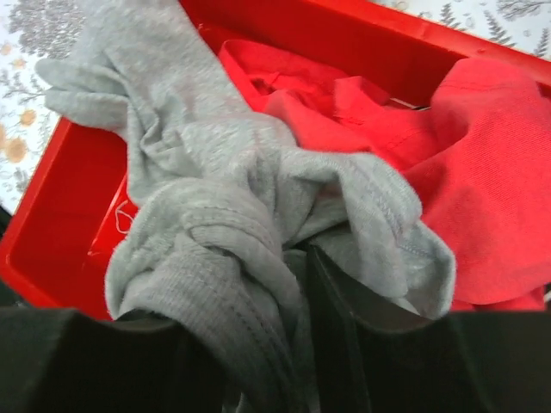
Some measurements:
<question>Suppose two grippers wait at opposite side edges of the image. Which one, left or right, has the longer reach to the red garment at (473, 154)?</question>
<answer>left</answer>
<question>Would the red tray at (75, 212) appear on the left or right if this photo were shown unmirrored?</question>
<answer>left</answer>
